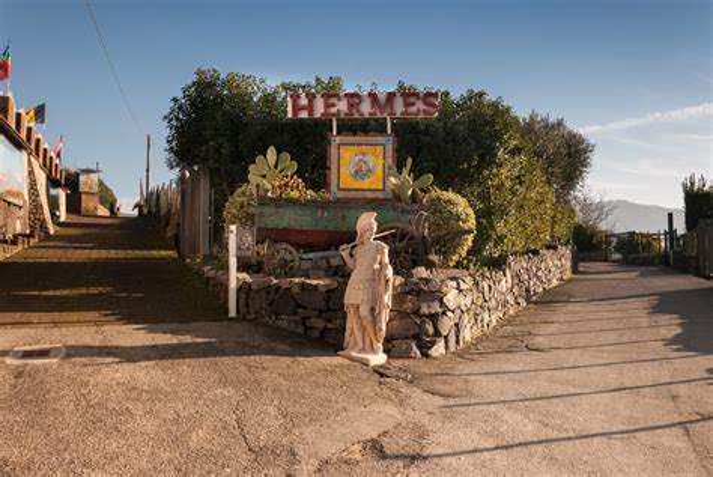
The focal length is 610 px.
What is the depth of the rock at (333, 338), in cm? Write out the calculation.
Endpoints: (322, 336), (343, 336)
True size ~ 31.9 cm
Apparent size = 343 - 322 = 21 px
Distance = focal length * true size / apparent size = 610 * 31.9 / 21 = 926.6 cm
